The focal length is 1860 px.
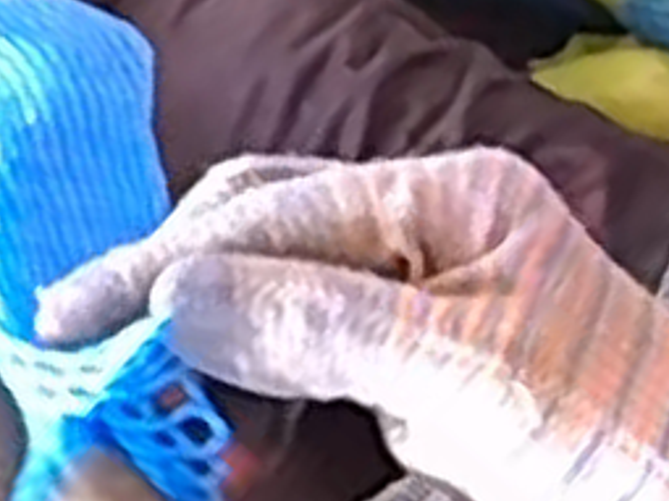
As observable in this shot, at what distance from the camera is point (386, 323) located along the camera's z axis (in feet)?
1.204

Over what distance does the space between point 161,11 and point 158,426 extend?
30.3 cm

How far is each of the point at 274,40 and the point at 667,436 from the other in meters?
0.280

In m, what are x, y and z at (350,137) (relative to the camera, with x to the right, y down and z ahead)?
(0.005, -0.037, 0.603)

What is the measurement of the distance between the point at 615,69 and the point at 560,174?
0.112m

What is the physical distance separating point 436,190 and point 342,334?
1.56 inches

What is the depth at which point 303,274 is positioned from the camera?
37.2cm

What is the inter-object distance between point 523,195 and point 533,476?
59 millimetres

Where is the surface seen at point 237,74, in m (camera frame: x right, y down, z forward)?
(-0.033, -0.059, 0.625)

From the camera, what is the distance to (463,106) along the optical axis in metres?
0.609

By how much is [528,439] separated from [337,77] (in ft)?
0.850

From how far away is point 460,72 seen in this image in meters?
0.627

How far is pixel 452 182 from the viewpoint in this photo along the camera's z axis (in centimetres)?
38.7

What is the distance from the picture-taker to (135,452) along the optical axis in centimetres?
39.0

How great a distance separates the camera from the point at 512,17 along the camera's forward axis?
804 mm

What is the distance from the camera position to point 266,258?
0.378m

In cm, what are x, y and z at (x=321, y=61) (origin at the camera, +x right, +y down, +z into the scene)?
(-0.4, -6.2, 61.1)

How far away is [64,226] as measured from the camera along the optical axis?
0.411 m
